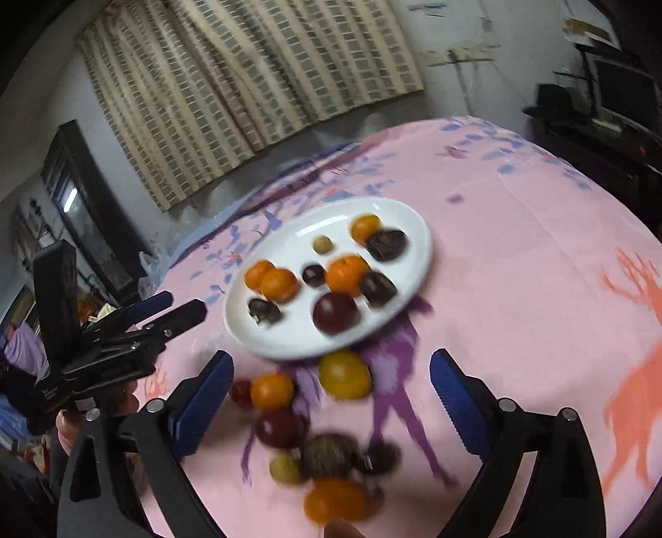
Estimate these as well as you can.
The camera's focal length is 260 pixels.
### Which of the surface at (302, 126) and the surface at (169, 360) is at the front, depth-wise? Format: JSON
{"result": "surface at (169, 360)"}

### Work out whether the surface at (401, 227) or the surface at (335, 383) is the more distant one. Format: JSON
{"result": "surface at (401, 227)"}

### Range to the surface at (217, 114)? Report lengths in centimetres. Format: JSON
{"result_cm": 77.0}

